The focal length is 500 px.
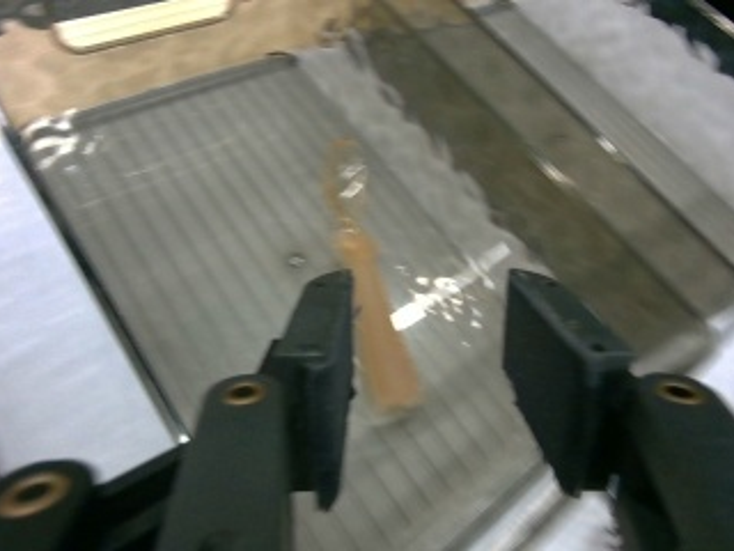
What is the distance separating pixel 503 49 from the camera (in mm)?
219

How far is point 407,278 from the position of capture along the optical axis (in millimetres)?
236

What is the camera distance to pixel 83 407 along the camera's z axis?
0.615 ft

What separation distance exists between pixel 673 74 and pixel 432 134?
187 millimetres

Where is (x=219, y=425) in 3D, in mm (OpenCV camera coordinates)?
(-19, 19, 64)

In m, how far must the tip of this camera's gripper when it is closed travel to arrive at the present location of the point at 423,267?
0.129

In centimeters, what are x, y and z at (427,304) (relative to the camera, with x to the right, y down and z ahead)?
(2.8, 1.3, 23.1)

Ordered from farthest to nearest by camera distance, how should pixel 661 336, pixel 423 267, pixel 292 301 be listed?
pixel 423 267
pixel 292 301
pixel 661 336

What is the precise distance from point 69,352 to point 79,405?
2.2cm

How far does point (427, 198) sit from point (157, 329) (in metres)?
0.139

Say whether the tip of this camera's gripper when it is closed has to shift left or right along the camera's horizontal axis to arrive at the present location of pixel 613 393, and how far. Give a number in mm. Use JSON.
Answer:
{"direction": "right", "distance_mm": 21}

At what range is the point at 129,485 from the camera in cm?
6.5

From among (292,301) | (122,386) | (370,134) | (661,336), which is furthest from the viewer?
(370,134)

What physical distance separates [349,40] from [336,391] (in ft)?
0.722

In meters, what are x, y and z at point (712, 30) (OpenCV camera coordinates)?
(0.198, -0.140, 0.274)

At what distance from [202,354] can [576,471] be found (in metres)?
0.161

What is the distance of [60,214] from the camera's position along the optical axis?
0.223m

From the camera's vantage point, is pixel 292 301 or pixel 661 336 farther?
pixel 292 301

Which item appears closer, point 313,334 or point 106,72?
point 313,334

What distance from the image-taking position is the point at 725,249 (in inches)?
11.26

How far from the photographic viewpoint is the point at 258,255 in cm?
22.9

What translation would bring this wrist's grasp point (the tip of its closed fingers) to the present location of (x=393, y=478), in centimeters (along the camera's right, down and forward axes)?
(-0.5, 7.1, 7.8)

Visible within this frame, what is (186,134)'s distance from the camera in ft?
0.840

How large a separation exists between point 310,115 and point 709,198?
0.829 ft

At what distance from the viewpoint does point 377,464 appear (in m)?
0.192

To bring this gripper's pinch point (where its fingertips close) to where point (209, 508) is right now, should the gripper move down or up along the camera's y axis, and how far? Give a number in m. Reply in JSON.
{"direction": "down", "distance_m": 0.016}

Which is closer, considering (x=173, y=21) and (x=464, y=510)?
(x=464, y=510)
